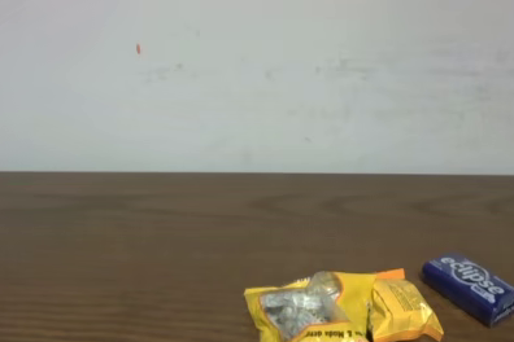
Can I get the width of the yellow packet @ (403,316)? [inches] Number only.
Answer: 1.9
